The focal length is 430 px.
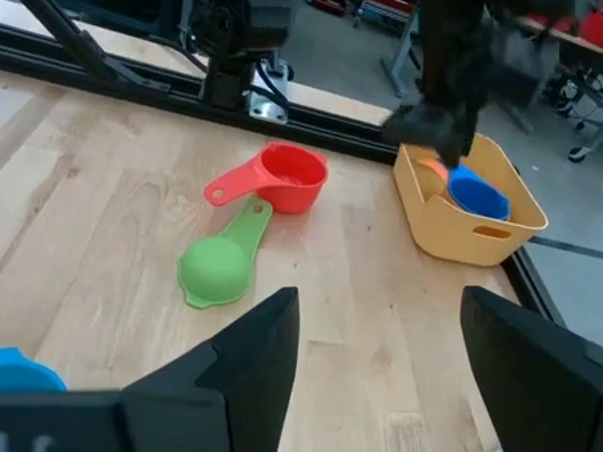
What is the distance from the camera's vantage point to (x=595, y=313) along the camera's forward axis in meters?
1.87

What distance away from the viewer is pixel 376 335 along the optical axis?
0.38 m

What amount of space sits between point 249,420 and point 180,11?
2.93 metres

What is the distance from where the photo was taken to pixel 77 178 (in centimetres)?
42.1

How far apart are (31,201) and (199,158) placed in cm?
16.9

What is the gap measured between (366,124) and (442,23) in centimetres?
29.7

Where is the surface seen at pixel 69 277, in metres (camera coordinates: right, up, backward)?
(-0.175, -0.039, -0.341)

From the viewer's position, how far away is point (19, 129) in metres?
0.45

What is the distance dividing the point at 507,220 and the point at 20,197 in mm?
486

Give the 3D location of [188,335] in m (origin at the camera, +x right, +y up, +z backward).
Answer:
(-0.084, -0.083, -0.330)

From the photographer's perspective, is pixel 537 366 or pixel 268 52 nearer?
pixel 537 366

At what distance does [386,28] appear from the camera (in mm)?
4273

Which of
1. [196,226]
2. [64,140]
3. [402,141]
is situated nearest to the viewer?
[402,141]

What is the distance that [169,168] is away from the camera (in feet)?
1.54

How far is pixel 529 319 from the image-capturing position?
0.08 meters

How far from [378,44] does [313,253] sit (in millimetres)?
3934

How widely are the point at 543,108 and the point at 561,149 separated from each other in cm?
87.3

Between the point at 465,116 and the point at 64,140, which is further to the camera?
the point at 64,140

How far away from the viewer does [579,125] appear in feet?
12.52

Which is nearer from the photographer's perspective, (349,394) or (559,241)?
(349,394)

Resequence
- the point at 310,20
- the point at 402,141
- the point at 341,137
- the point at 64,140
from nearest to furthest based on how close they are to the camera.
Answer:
the point at 402,141, the point at 64,140, the point at 341,137, the point at 310,20

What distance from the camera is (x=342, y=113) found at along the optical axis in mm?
666

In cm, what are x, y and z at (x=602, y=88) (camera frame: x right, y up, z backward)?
(253.3, 116.2, -341.3)
